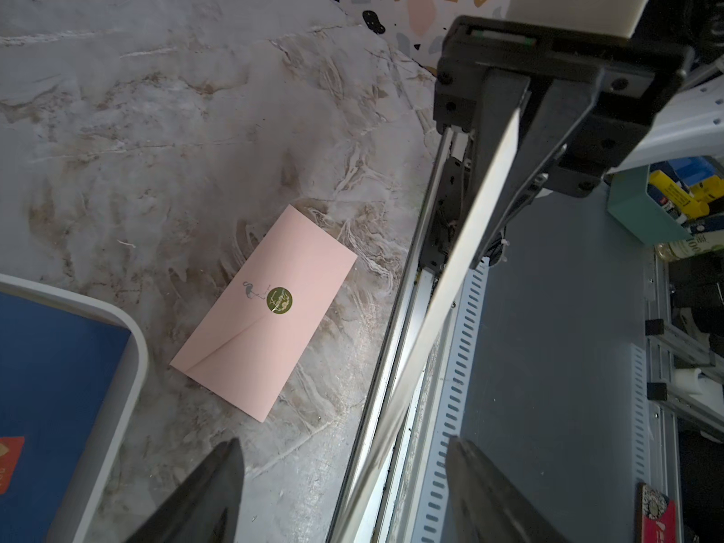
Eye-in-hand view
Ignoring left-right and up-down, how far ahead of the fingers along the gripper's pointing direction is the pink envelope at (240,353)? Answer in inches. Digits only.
7.9

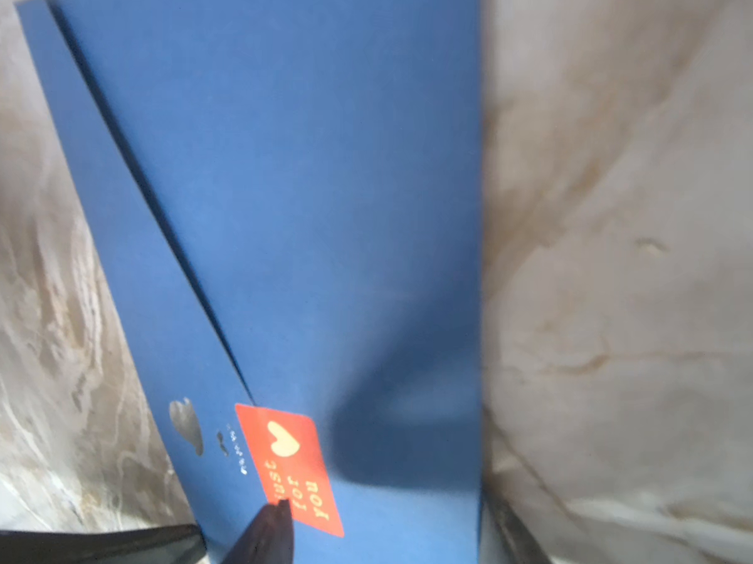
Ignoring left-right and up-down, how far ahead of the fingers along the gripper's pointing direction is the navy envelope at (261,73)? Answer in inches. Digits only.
0.8

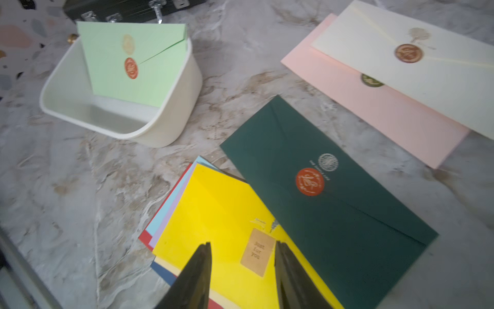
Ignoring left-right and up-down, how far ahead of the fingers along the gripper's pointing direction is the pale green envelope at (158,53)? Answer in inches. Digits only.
8.4

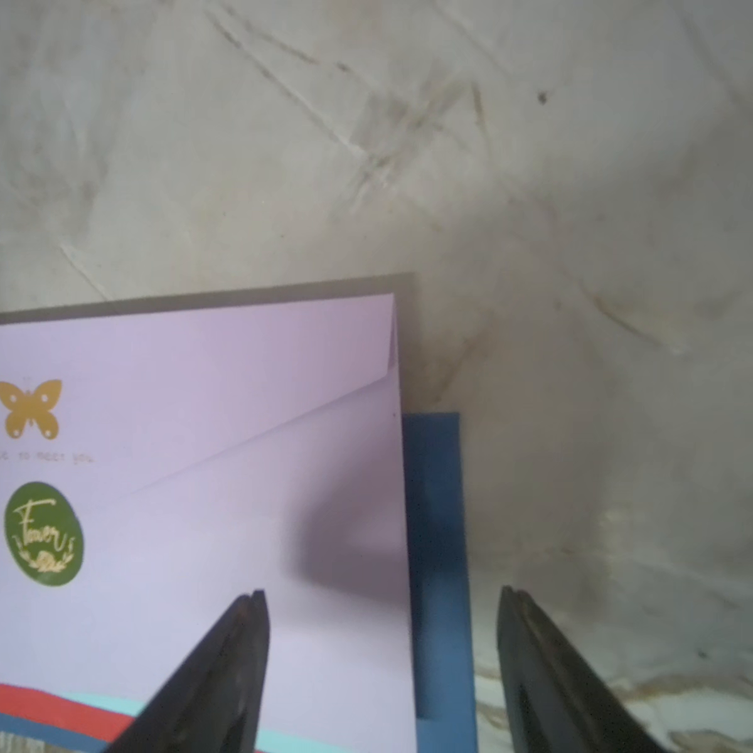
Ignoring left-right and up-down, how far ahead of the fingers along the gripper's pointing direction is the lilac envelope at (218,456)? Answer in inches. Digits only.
1.1

